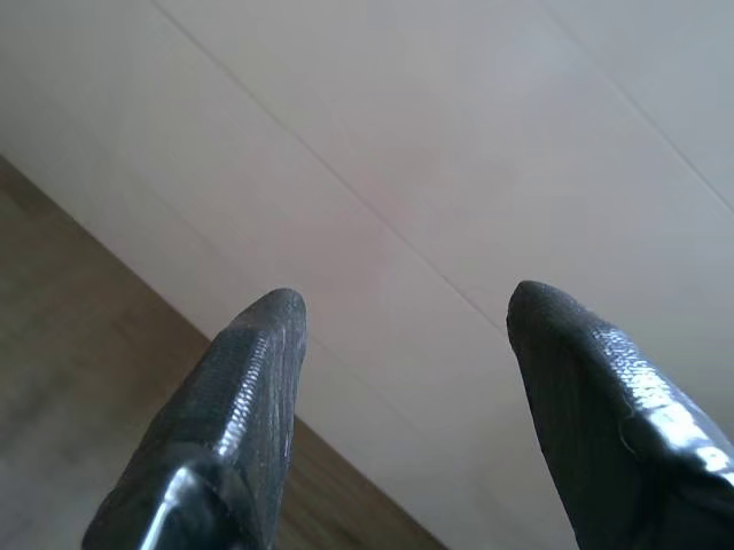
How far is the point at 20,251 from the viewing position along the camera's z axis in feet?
2.693

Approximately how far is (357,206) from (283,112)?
0.139 m

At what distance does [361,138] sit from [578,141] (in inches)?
8.67

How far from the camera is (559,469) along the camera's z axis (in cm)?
7.5

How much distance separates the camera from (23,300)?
80.3 centimetres

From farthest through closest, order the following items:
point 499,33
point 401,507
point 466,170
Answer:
point 401,507
point 466,170
point 499,33

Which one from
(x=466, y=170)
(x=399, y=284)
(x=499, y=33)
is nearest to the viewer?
(x=499, y=33)

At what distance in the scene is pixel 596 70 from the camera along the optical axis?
37.7 cm

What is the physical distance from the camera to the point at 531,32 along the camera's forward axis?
1.258 ft

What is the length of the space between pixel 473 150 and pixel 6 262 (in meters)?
0.820

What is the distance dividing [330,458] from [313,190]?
0.556 m

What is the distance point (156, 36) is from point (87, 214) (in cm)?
45.3

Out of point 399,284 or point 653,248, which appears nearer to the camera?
point 653,248

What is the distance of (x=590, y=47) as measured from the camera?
37.1cm

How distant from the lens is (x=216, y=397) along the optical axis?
2.40 inches

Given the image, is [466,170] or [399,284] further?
[399,284]

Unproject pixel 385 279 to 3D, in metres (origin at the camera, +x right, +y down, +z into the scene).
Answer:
(0.024, 0.012, 0.607)

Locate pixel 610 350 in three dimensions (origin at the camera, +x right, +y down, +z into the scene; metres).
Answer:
(0.035, 0.012, 0.068)

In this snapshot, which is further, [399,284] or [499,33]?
[399,284]

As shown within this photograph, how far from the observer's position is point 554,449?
0.250ft

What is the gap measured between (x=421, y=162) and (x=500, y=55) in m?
0.130

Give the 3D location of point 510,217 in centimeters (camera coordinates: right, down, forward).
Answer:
(14.8, -5.4, 48.1)

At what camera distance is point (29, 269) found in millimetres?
818
